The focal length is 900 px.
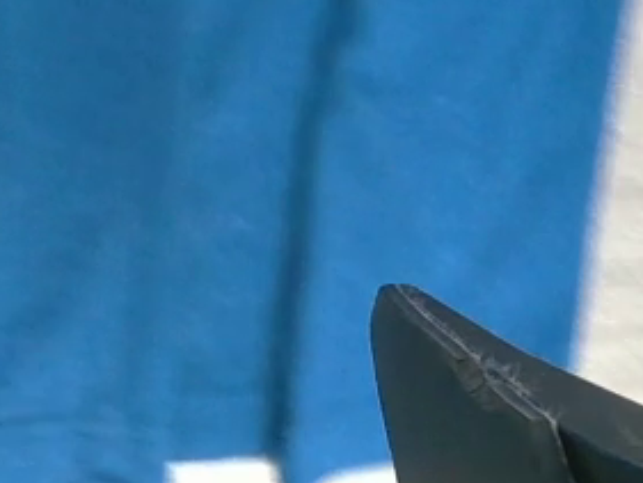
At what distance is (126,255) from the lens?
0.265 meters

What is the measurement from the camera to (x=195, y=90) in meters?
0.261

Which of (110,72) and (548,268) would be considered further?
(548,268)

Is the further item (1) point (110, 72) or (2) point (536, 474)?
(1) point (110, 72)

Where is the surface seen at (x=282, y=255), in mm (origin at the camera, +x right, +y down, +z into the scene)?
(-13, 4, 289)

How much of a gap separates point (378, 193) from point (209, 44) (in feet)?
0.243

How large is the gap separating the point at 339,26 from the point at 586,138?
0.103 meters

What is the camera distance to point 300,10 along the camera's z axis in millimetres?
269

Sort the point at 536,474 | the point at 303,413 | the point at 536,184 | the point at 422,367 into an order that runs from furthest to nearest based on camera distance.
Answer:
the point at 536,184 → the point at 303,413 → the point at 422,367 → the point at 536,474

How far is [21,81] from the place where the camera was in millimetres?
240

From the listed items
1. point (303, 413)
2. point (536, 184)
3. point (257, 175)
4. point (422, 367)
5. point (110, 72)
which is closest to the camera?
point (422, 367)

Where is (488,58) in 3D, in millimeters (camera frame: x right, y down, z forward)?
(53, -59, 299)

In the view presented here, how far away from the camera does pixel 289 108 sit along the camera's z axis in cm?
27.6

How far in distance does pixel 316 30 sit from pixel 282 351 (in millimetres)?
103

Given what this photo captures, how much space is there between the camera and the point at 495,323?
32.8 cm

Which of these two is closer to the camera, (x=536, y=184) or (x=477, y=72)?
(x=477, y=72)

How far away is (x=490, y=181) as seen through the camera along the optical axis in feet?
1.026

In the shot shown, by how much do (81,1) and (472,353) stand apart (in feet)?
0.560

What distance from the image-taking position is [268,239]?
11.22 inches

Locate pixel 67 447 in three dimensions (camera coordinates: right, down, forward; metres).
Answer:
(-0.078, 0.064, 0.272)

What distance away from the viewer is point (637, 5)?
32.1 cm

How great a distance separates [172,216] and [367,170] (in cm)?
6.4

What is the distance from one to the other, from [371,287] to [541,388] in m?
0.195
